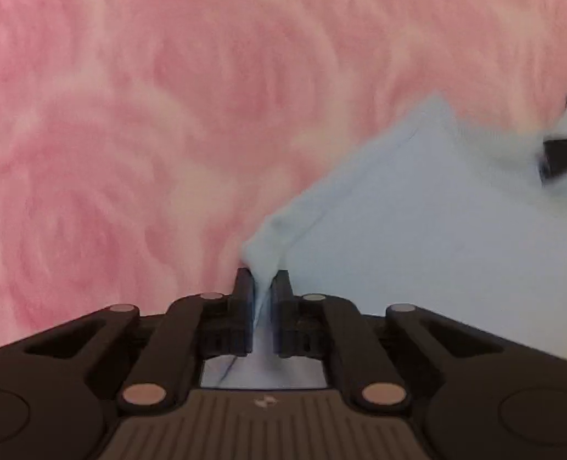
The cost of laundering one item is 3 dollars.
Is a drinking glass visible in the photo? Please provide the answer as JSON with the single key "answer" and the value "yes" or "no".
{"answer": "no"}
Work out how far point 135,210 is from the light blue T-shirt at 465,223. Use meters. Return JSON.
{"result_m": 0.160}
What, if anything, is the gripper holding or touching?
The gripper is holding a fold of light blue fabric between its fingers.
How far off is the light blue T-shirt at 465,223 from whoever took this picture, in meters? Return JSON.
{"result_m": 0.191}
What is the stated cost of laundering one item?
The stated cost of laundering one item is 3 dollars.
depth from camera for point 420,192
Use meters. Return JSON.
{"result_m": 0.191}
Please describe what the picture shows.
The picture shows a black gripper pinching a piece of light blue cloth that lies on a soft pink surface with a swirling, rose-like pattern.
